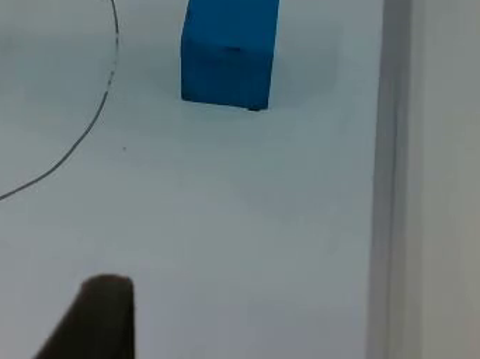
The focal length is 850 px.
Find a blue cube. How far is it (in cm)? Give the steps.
Position in the image: (229, 42)
Endpoints: (182, 40), (274, 50)
Size in the image = √((274 − 182)² + (50 − 40)²) = 93 px
True size ≈ 4.8 cm
Distance from the camera = focal length × true size ÷ size in the image = 850 × 4.8 ÷ 93 = 43.9 cm
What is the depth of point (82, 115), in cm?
47.7
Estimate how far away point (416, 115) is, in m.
0.470
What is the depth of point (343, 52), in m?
0.500
